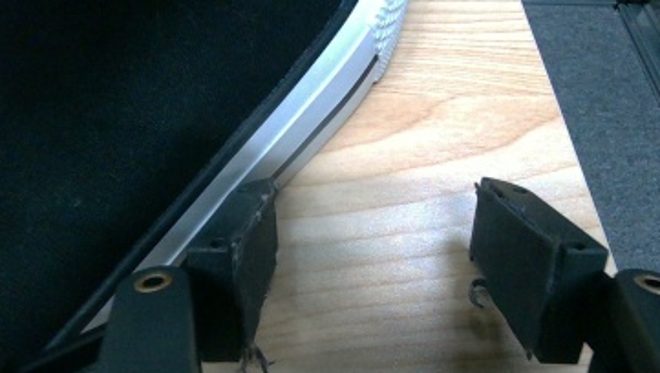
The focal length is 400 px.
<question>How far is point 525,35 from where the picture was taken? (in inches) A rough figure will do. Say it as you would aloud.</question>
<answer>six inches</answer>
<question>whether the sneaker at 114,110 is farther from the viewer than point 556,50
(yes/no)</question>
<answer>no</answer>
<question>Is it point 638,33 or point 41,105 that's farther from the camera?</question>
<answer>point 638,33</answer>
